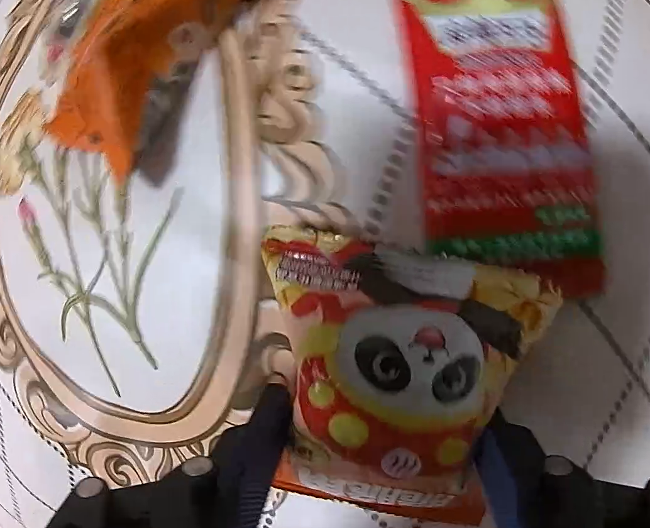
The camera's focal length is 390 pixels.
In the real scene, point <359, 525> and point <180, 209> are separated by 138 millimeters, point to point.
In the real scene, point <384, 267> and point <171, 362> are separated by 90 millimeters, point to point.
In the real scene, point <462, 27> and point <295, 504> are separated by 183 millimeters, point to point.
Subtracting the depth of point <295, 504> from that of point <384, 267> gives -42 millimeters.
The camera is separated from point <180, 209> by 127 millimeters.
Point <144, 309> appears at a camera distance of 132 millimeters.
